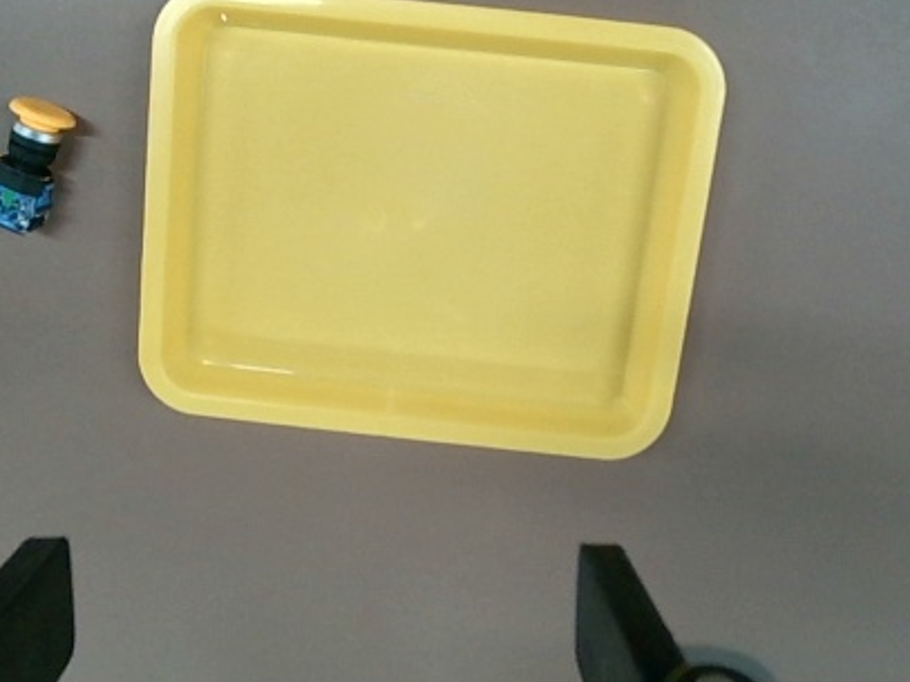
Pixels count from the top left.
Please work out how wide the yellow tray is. My estimate is 13.0 in.
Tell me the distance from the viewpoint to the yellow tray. Its depth is about 21.5 in.
